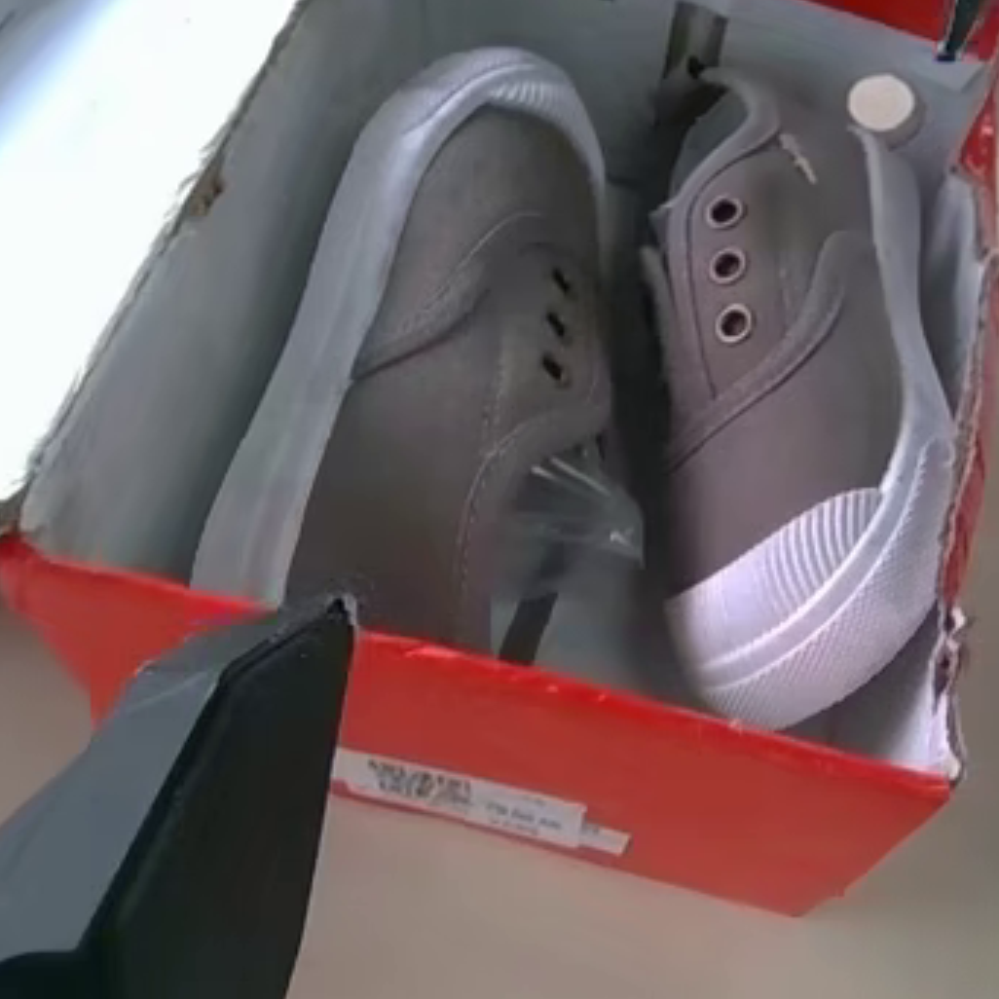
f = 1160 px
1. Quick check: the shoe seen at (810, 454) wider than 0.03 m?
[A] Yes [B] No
A
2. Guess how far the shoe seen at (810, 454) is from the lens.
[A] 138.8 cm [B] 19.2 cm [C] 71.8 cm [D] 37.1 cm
B
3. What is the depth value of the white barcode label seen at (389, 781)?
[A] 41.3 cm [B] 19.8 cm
B
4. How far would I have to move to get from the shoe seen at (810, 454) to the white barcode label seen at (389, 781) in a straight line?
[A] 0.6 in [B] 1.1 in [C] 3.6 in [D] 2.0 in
C
